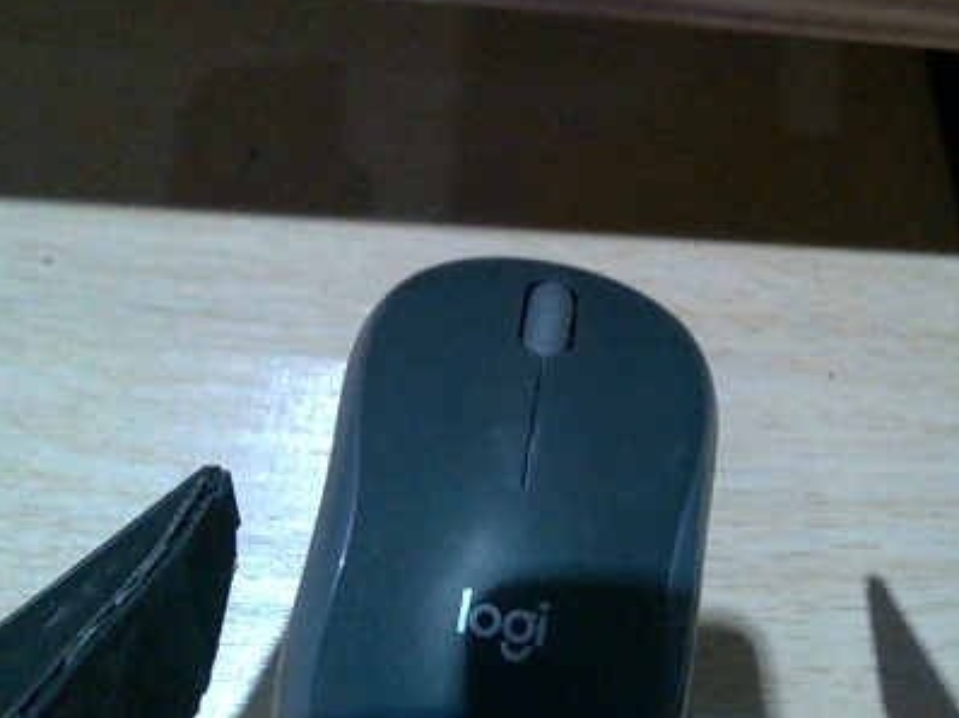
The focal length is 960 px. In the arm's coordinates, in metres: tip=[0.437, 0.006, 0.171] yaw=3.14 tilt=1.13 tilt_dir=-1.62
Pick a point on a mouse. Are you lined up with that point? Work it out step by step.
Mouse: at (507, 545)
Spot straight below the gripper: (588, 560)
Gap right in the image ~ -0.010 m
Gap up in the image ~ 0.001 m
Image right, in the arm's axes = (cos(yaw), sin(yaw)) = (cos(3.14), sin(3.14)) = (-1.000, 0.002)
Image up, in the arm's axes = (-sin(yaw), cos(yaw)) = (-0.002, -1.000)
Move = gap right * image right + gap up * image up = -0.010 * (-1.000, 0.002) + 0.001 * (-0.002, -1.000) = (0.010, -0.001) m
New position = tip + move = (0.437, 0.006) + (0.010, -0.001) = (0.447, 0.005) m
Length of the move = sqrt(0.010**2 + (-0.001)**2) = 0.010 m
Lined up (within 0.02 m)? 0.010 < 0.02, so yes
